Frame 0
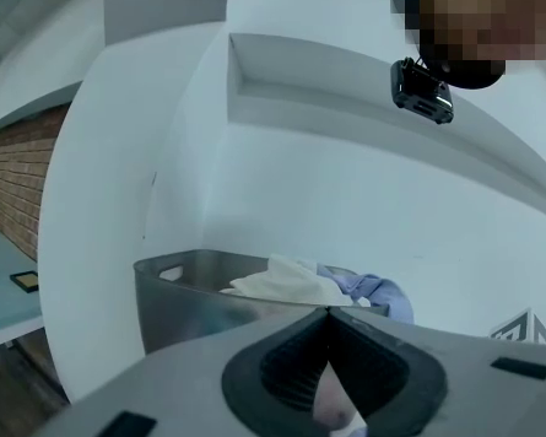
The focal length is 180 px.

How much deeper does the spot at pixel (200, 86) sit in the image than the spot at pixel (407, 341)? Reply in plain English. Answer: The spot at pixel (200, 86) sits deeper in the scene than the spot at pixel (407, 341), by 0.264 m.
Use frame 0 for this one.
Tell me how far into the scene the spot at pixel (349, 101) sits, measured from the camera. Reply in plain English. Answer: The spot at pixel (349, 101) appears at a camera distance of 0.448 m.
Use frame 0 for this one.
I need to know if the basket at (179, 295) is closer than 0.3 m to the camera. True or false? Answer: True
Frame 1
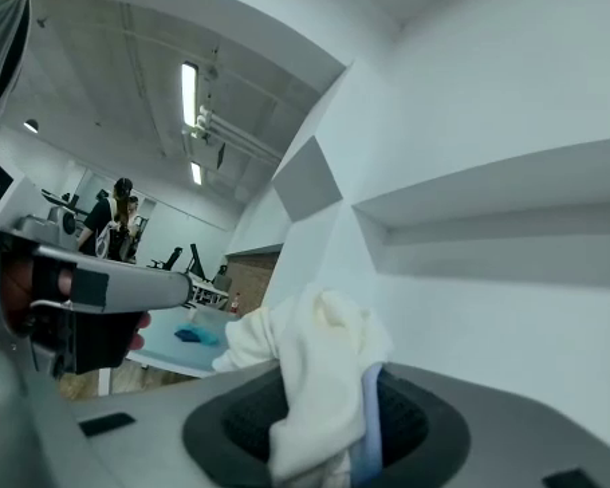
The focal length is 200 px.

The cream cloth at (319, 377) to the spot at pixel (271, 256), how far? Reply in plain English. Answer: The cream cloth at (319, 377) and the spot at pixel (271, 256) sit about 1.655 m from each other.
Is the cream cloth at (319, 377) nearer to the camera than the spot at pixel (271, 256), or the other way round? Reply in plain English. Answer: Out of the spot at pixel (271, 256) and the cream cloth at (319, 377), closest to the camera is the cream cloth at (319, 377).
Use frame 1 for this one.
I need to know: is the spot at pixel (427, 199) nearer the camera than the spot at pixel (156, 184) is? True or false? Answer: True
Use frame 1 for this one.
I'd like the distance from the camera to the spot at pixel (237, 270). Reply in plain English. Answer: The distance from the camera to the spot at pixel (237, 270) is 3.059 m.
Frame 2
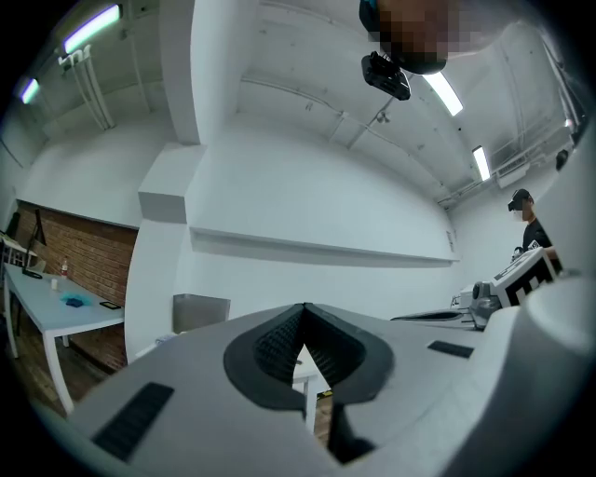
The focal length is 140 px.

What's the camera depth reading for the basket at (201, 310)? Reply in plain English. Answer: The camera sees the basket at (201, 310) at a depth of 0.676 m.
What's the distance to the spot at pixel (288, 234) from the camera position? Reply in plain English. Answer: The range from the camera to the spot at pixel (288, 234) is 1.100 m.
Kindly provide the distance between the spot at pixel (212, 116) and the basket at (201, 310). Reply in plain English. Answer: The spot at pixel (212, 116) and the basket at (201, 310) are 1.501 m apart.
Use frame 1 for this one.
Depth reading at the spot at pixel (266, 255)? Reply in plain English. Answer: The estimated depth of the spot at pixel (266, 255) from the camera is 1.890 m.
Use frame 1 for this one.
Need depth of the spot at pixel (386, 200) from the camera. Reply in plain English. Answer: The spot at pixel (386, 200) is at a depth of 0.462 m.
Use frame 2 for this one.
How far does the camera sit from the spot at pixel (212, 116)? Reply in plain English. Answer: The distance from the camera to the spot at pixel (212, 116) is 0.884 m.
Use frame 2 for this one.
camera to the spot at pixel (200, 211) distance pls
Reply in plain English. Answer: The photo places the spot at pixel (200, 211) at a depth of 0.916 m.
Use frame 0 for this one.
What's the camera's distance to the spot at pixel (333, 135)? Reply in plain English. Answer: Measured from the camera, the spot at pixel (333, 135) is 0.447 m away.
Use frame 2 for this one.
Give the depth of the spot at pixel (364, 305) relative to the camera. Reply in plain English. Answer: The distance between the lens and the spot at pixel (364, 305) is 1.320 m.
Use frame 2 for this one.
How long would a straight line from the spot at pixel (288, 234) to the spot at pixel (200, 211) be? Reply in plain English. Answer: The direct distance between the spot at pixel (288, 234) and the spot at pixel (200, 211) works out to 0.694 m.
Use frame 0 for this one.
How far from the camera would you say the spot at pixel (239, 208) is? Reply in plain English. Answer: Seen from the camera, the spot at pixel (239, 208) lies at a depth of 0.454 m.
